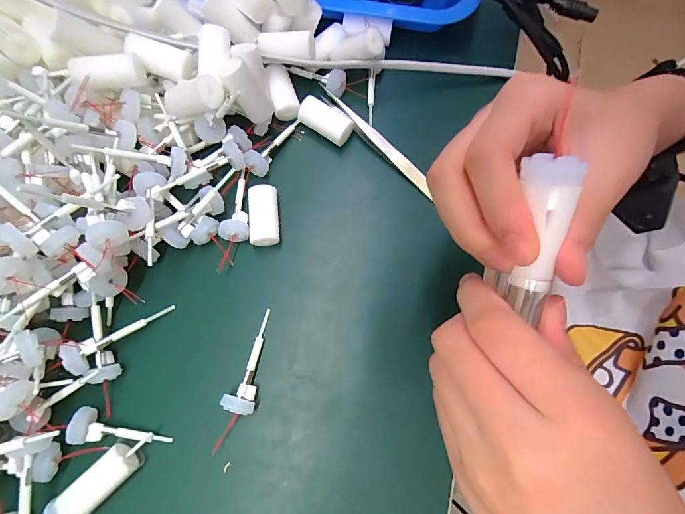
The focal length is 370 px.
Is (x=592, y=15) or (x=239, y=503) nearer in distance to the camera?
(x=239, y=503)

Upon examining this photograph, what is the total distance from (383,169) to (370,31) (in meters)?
0.097

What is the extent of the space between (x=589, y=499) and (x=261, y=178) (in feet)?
0.834

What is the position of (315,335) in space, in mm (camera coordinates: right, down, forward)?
(-18, 53, 254)

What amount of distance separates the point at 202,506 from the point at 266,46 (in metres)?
0.313

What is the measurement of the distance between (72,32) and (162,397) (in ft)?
0.808

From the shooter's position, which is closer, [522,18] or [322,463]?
[322,463]

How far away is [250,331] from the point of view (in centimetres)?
25.8

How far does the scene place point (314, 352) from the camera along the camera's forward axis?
251 millimetres

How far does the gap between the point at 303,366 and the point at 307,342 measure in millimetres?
15

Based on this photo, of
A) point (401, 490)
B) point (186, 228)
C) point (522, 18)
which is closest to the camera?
point (401, 490)

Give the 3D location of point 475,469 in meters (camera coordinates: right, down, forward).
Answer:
(0.048, 0.077, 0.135)

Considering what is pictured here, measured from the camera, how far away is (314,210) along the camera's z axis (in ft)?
0.916

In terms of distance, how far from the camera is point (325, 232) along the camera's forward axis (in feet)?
0.899

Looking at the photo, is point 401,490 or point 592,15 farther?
point 592,15

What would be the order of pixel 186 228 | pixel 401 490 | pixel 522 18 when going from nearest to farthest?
pixel 401 490
pixel 186 228
pixel 522 18

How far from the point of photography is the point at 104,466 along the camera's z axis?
0.220 m

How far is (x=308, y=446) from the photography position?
23.8 centimetres

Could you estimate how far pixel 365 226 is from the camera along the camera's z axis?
27.4 centimetres

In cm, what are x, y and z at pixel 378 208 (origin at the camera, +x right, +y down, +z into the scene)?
(2.7, -3.6, 27.8)

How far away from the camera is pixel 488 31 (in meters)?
0.314

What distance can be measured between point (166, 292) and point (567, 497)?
247 mm

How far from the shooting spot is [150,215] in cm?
24.0
